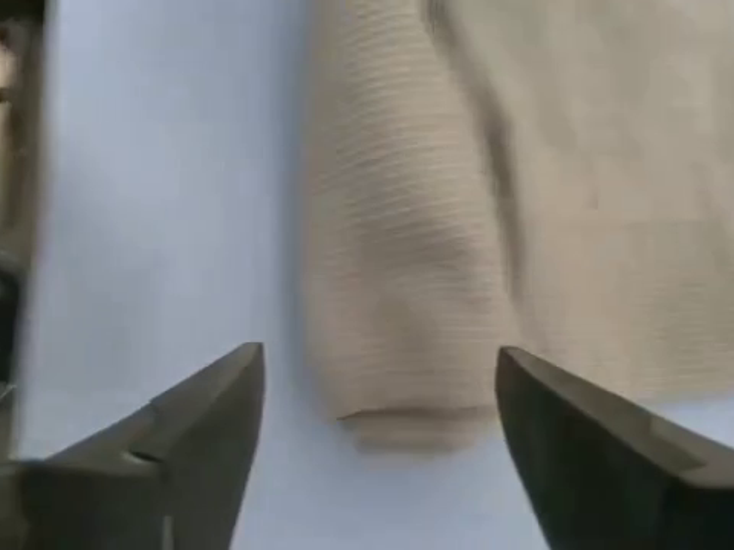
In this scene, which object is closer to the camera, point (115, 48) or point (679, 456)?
point (679, 456)

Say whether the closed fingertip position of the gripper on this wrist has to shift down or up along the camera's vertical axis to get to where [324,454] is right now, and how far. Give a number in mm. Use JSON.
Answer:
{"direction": "down", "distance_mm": 46}

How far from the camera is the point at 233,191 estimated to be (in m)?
0.196

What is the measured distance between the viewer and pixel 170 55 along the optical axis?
0.206 metres

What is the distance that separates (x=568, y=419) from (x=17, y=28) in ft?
0.823

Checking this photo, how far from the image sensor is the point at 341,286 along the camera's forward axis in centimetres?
17.9

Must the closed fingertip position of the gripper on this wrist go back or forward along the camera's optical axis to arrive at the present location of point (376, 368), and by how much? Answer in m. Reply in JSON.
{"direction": "forward", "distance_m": 0.064}

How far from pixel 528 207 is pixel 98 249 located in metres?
0.174

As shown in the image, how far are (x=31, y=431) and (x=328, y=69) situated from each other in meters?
0.172

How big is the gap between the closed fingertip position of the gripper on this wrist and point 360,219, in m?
0.080

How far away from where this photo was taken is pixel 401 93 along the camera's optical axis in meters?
0.184

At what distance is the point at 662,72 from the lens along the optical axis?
0.245 metres

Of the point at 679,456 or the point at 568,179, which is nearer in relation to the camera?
the point at 679,456

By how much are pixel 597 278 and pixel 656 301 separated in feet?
0.090

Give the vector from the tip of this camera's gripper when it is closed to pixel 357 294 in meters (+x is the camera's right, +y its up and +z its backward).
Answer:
(-0.007, 0.012, -0.068)

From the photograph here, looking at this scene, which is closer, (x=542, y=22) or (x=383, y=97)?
(x=383, y=97)

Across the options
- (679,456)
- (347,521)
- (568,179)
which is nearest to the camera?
(679,456)

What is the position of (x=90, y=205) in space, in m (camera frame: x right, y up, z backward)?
(-0.108, 0.027, -0.185)

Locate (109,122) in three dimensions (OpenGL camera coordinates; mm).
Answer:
(-105, 62, -194)

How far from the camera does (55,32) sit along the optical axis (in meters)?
0.200

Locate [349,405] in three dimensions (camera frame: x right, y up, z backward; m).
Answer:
(-0.007, -0.046, -0.174)

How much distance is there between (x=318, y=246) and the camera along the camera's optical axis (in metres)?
0.183

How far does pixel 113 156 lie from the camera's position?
0.191 m

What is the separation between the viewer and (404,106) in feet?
0.600

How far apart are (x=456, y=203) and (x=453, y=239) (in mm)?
13

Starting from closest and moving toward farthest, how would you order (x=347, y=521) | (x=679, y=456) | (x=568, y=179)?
(x=679, y=456) → (x=347, y=521) → (x=568, y=179)

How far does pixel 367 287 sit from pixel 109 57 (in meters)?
0.148
